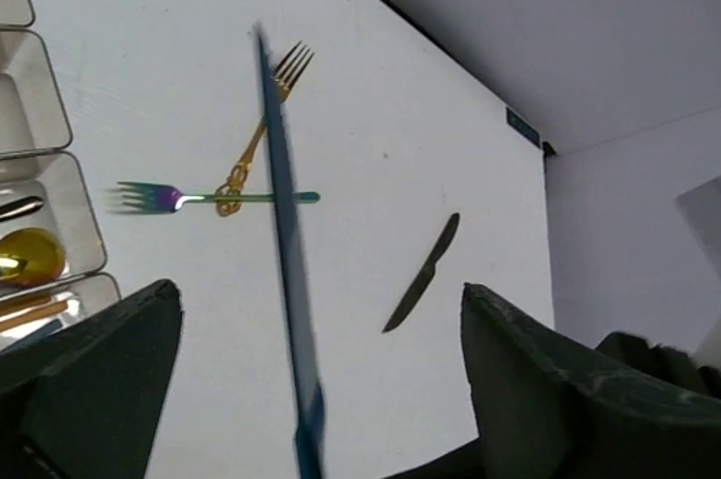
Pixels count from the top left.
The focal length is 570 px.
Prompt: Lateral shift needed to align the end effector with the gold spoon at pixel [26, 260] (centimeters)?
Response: 19.8 centimeters left.

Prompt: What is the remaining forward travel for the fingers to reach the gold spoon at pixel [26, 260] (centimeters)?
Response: Approximately 13.3 centimeters.

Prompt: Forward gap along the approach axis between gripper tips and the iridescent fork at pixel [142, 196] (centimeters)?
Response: Approximately 21.7 centimeters.

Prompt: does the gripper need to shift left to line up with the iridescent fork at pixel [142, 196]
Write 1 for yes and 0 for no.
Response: 1

